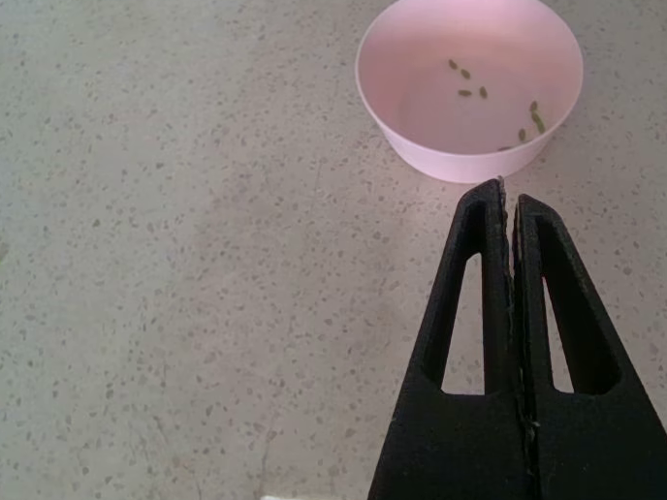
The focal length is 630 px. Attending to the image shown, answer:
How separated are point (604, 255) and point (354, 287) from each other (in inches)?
5.03

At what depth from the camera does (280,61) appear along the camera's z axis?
389 millimetres

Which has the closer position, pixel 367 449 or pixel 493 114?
pixel 367 449

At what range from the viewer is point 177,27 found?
41.4 cm

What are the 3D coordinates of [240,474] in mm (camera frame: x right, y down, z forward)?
(-38, 97, 284)

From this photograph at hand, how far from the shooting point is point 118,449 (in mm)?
298

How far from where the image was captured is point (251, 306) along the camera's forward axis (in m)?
0.318

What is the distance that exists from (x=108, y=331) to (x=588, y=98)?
0.944ft

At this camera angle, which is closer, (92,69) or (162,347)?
(162,347)

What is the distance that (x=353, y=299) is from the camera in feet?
1.022

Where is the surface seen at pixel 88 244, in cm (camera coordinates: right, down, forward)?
(-12.3, -0.3, 34.8)

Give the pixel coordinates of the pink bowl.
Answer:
[468, 79]

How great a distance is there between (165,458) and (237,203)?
130 mm

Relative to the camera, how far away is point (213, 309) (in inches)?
12.62

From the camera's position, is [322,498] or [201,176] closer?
[322,498]

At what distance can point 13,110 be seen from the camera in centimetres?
40.0

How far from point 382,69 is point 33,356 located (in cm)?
22.4

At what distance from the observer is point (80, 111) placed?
391 mm
